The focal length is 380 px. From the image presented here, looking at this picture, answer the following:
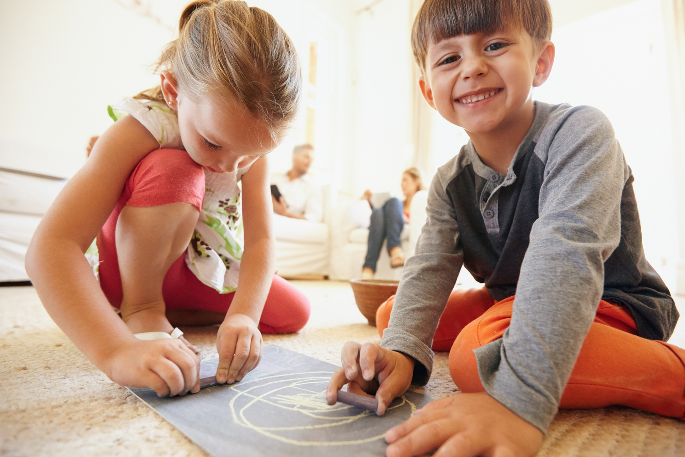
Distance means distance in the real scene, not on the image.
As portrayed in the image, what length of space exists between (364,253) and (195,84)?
1.93 m

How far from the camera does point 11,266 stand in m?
1.48

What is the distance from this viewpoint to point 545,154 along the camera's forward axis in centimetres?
54

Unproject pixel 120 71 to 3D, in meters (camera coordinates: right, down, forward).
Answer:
(-1.38, -0.98, 2.39)

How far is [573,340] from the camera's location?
1.14ft

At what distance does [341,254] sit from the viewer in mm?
2542

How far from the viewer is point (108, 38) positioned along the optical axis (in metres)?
2.33

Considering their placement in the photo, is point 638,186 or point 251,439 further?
point 638,186

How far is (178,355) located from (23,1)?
8.31ft

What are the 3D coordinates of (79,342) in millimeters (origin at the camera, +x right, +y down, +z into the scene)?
(-314, 137, 460)

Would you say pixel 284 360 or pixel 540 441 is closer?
pixel 540 441

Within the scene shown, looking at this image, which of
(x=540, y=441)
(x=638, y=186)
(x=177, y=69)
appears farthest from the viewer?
(x=638, y=186)

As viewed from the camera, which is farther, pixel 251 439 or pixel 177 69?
pixel 177 69

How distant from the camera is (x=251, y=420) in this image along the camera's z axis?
0.40 meters

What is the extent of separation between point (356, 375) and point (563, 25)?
321 cm

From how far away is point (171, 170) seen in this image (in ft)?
2.10

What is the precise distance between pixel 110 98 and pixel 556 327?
8.90 feet

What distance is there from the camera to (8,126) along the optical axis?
6.48 ft

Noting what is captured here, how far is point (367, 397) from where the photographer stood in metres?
0.43

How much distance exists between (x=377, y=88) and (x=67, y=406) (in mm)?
3886

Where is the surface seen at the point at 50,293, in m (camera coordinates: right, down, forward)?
(-0.36, 0.08, 0.47)

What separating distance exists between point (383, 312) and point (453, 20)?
53cm

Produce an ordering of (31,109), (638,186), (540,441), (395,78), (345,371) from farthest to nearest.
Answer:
(395,78), (638,186), (31,109), (345,371), (540,441)
